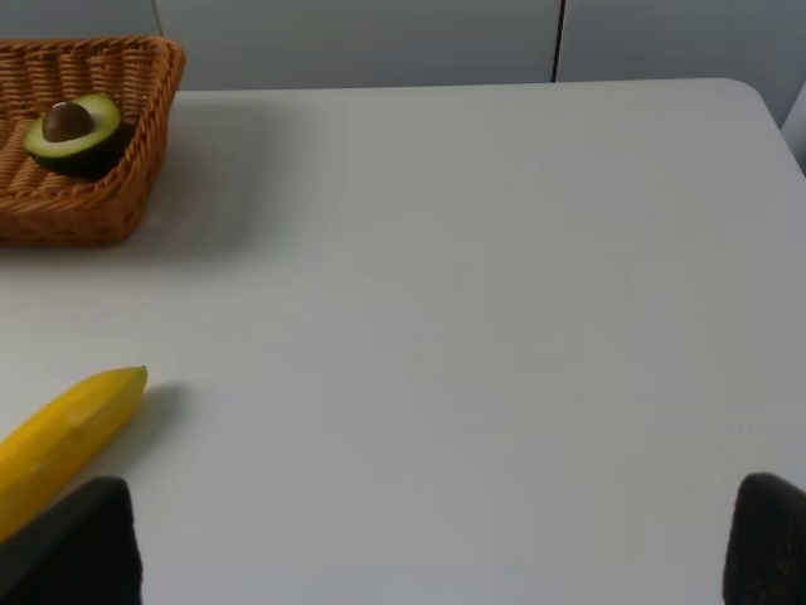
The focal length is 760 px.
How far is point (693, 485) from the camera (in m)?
0.401
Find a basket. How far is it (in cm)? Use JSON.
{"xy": [76, 208], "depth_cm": 46.9}
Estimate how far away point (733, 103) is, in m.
0.628
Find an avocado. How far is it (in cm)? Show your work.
Location: (74, 132)
Opposite edges: (45, 167), (117, 108)
Span in the image = √((117 − 45)² + (167 − 108)²) = 93 px
Real span ≈ 6.9 cm
Depth = focal length × real span ÷ span in the image = 760 × 6.9 ÷ 93 = 56.4 cm
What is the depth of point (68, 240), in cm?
52.2
